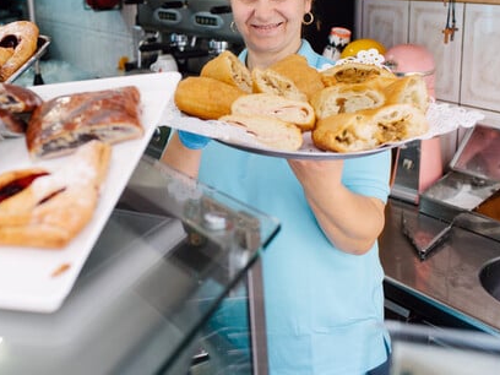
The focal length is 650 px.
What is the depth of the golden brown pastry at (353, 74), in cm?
91.4
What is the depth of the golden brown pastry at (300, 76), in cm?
94.2
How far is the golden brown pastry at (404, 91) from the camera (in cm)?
78.7
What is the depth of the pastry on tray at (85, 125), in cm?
60.3
